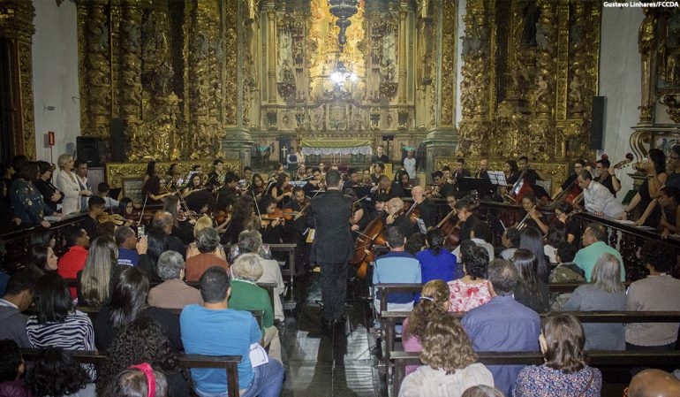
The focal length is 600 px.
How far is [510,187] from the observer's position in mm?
12383

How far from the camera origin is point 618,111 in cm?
1379

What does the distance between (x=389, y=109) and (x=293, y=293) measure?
1825 centimetres

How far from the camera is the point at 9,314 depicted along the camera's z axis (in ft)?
13.7

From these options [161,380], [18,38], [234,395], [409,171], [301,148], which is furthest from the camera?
[301,148]

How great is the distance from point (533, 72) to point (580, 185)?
835cm

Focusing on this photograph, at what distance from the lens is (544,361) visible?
3.74 metres

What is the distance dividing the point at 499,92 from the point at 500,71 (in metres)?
0.62

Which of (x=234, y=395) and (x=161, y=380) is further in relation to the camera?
(x=234, y=395)

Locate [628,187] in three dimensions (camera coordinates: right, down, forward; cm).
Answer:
(619, -23, 1287)

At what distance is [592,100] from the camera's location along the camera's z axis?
1505 centimetres

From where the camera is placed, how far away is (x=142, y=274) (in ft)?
14.2

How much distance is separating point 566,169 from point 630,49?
123 inches

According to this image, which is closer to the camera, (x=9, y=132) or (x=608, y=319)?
(x=608, y=319)

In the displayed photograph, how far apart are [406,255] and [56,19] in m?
11.2

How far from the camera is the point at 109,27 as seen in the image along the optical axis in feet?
51.5

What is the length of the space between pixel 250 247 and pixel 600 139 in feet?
36.4

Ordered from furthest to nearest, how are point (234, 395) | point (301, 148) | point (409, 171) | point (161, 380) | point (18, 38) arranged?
point (301, 148) → point (409, 171) → point (18, 38) → point (234, 395) → point (161, 380)

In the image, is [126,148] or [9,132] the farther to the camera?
[126,148]

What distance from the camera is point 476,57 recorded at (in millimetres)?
17500

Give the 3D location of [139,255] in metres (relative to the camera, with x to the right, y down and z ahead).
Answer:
(-2.07, 0.58, 6.18)

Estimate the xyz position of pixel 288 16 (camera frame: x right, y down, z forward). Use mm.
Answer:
(-2239, -7884, 25953)

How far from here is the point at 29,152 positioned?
38.6 feet
